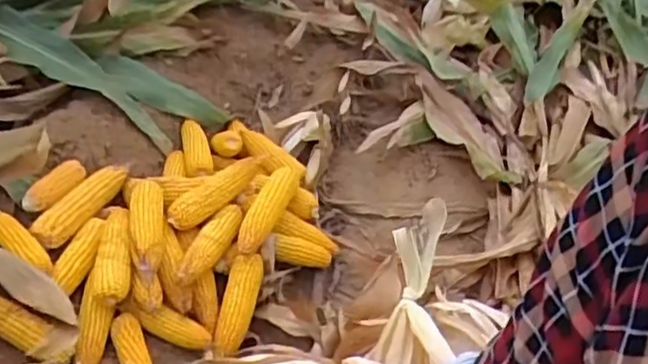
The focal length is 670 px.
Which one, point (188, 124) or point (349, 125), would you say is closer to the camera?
point (188, 124)

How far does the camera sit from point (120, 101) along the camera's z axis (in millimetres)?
1317

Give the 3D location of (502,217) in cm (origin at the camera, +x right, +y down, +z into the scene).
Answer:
(34.2, 6.8, 128.6)

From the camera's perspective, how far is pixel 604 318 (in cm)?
29.3

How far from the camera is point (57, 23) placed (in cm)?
133.7

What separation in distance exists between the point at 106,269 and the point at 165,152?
0.384 meters

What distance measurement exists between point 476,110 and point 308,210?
49.8 centimetres

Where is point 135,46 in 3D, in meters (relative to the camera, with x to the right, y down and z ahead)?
(-0.397, -0.285, 1.410)

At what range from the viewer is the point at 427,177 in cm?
148.5

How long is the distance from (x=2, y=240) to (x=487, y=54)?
1.242 meters

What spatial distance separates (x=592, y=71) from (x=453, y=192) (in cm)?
44.6

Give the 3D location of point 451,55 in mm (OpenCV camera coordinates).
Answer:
(348, -346, 1832)

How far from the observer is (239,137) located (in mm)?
1330

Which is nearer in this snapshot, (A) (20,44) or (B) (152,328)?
(B) (152,328)

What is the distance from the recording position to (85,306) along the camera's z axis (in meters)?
1.049

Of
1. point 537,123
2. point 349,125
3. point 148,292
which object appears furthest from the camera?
point 349,125

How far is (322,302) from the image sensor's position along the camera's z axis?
46.64 inches

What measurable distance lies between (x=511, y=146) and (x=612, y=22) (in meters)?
0.544

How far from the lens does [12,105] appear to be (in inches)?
48.08

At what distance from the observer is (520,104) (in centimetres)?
153.3

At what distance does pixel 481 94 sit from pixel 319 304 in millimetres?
649

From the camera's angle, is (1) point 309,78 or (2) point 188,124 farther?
(1) point 309,78

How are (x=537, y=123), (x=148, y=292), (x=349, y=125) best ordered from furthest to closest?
(x=349, y=125)
(x=537, y=123)
(x=148, y=292)
